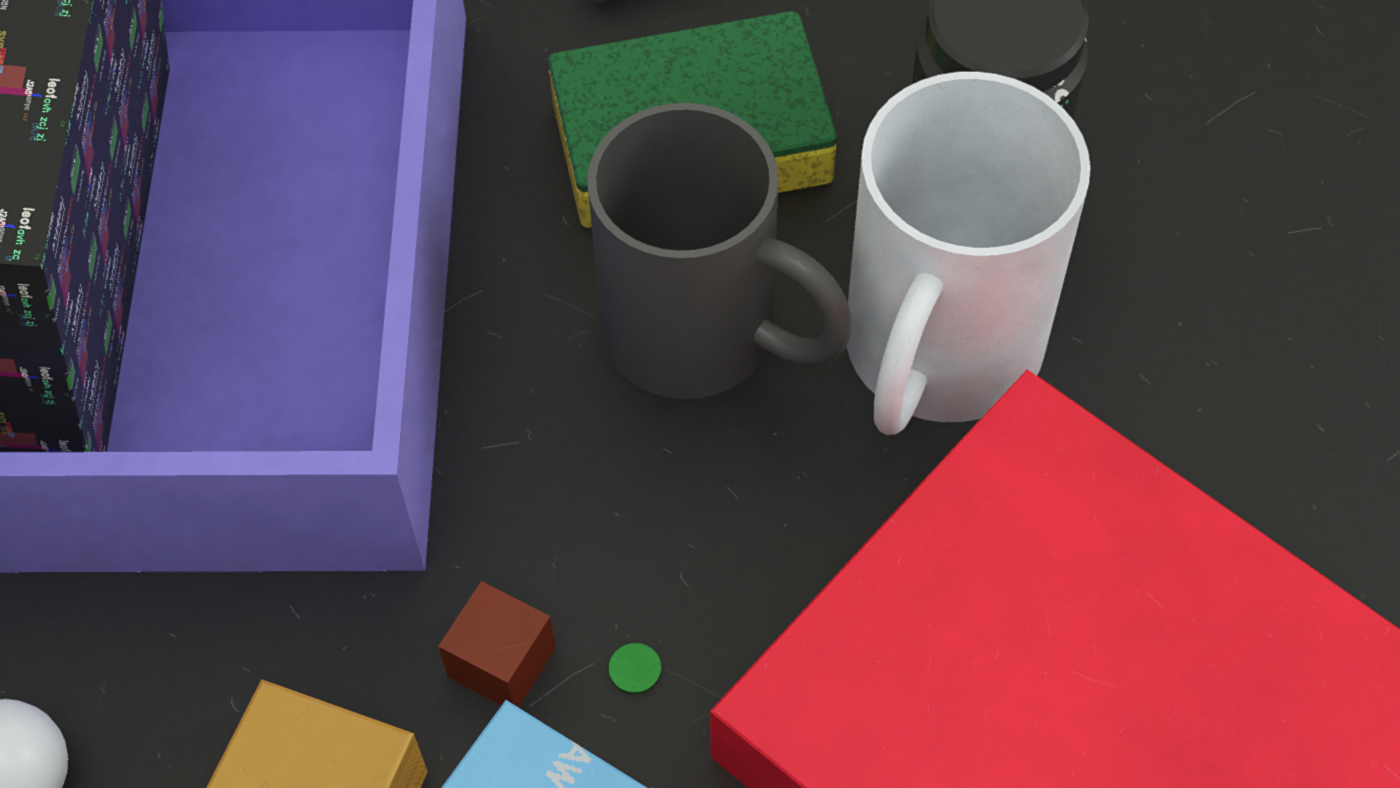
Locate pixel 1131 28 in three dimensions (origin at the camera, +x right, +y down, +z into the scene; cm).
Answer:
(18.3, -15.5, 87.6)

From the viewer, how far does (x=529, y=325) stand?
805mm

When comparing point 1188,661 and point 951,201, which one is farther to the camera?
point 951,201

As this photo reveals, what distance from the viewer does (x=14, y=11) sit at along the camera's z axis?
2.209 feet

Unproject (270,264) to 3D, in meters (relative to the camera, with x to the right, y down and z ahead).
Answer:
(-0.170, -0.051, 0.817)

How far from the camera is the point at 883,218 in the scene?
69.5 centimetres

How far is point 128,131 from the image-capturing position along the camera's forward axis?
77.2 centimetres

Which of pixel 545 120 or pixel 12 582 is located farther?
pixel 545 120

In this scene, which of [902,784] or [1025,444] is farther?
[1025,444]

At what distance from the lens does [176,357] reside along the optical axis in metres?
0.796

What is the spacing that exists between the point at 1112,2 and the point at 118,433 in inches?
17.65

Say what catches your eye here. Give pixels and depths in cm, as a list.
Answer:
- block [497, 646]: 70.7 cm
- mug [965, 193]: 77.9 cm

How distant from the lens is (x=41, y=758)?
2.239 feet

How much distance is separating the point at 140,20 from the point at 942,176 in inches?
12.13

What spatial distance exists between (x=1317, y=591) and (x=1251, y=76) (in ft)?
0.855

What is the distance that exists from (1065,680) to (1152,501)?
2.96 inches

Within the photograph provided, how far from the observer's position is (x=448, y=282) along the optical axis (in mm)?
815

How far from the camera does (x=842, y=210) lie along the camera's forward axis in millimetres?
831
